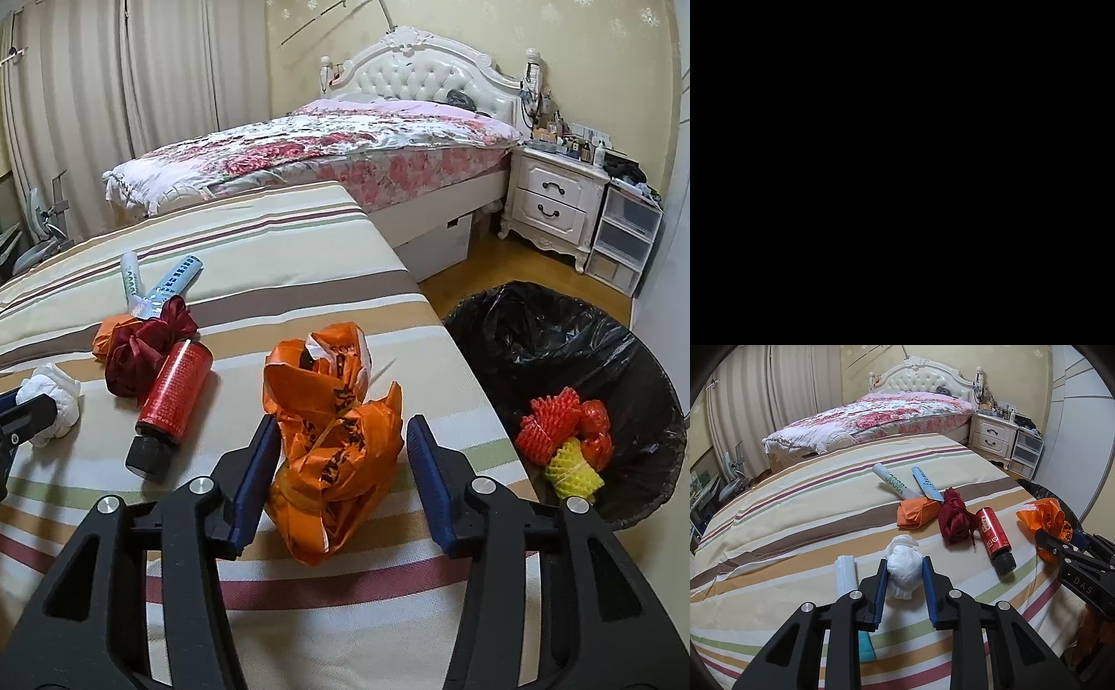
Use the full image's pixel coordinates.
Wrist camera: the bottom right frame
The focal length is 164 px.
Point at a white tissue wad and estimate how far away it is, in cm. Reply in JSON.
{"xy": [903, 570], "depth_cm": 10.8}
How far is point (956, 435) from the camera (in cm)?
131.6
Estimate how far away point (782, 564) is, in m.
0.143
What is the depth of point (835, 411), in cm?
122.7
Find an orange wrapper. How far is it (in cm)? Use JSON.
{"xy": [913, 515], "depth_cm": 16.8}
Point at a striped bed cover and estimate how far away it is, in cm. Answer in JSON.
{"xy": [796, 515], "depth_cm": 19.7}
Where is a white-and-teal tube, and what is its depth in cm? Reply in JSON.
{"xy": [845, 578], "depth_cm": 12.8}
